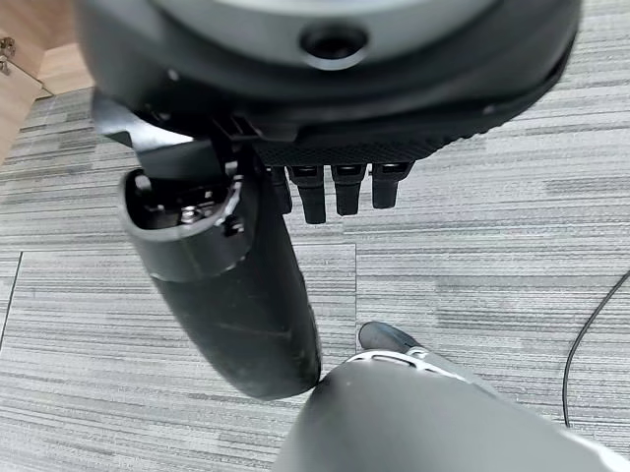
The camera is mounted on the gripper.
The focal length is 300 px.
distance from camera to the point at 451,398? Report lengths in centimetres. 12.0
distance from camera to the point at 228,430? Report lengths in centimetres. 55.6
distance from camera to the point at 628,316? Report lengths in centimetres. 45.9
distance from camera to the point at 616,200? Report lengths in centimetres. 49.5
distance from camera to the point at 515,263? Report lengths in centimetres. 51.0
